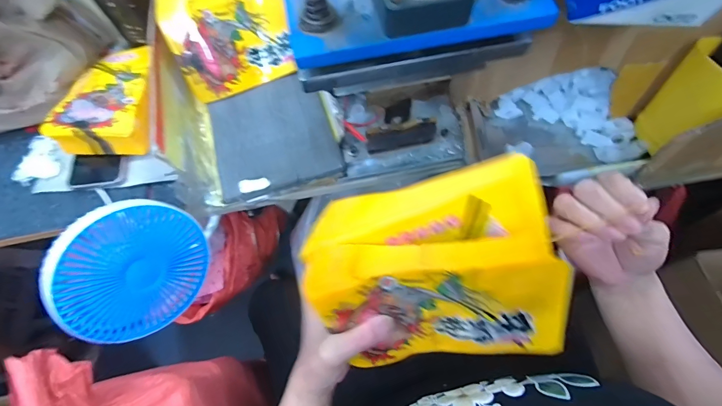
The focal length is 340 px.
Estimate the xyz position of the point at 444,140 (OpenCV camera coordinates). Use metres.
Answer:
(0.125, -0.094, 0.512)

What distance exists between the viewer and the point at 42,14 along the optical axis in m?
0.504

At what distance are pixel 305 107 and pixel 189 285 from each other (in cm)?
29.8

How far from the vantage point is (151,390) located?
1.198ft

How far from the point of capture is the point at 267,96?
0.524 m

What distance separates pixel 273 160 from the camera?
0.484 m

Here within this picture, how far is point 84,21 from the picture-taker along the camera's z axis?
556 millimetres

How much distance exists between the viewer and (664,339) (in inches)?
12.60

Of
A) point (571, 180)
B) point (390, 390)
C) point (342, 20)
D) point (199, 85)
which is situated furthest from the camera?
point (390, 390)

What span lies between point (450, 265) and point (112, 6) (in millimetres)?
605

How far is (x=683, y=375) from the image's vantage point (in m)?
0.319

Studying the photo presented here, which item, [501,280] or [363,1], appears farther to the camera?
[363,1]

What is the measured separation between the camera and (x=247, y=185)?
1.522ft

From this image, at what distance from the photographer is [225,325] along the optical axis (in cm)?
114.2

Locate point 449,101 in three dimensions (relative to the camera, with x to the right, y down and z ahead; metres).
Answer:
(0.141, -0.162, 0.545)

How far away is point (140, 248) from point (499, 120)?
519 mm

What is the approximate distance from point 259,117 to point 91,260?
276 mm

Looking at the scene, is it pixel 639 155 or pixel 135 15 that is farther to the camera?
pixel 135 15

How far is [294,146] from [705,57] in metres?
0.502

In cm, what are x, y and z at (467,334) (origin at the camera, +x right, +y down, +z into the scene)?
(9.1, 11.3, 29.3)

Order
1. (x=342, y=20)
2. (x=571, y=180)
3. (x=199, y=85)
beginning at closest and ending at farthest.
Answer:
(x=342, y=20)
(x=571, y=180)
(x=199, y=85)

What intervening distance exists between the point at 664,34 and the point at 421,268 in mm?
434

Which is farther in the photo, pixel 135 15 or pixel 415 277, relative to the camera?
pixel 135 15
